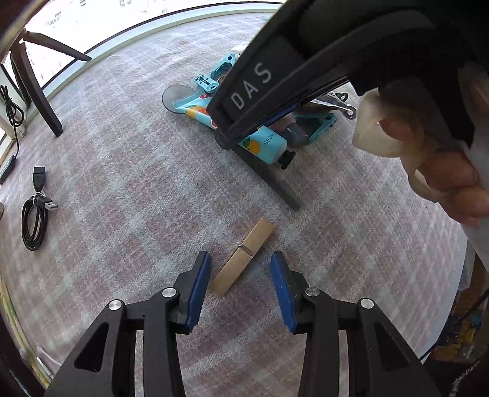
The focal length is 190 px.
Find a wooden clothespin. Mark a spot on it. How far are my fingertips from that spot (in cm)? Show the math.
Where the fingertips would meet: at (241, 256), depth ≈ 13.1 cm
Wooden clothespin: at (247, 250), depth ≈ 12.6 cm
Forward = object depth - fingertip depth = 12.6 - 13.1 = -0.5 cm
Right of the fingertips ≈ 0.4 cm
Down from the fingertips ≈ -0.5 cm
Total distance = √(forward² + right² + down²) = √((-0.5)² + 0.4² + (-0.5)²) = 0.8 cm
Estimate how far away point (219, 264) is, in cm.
12.6
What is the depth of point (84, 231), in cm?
11.8
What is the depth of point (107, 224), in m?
0.12
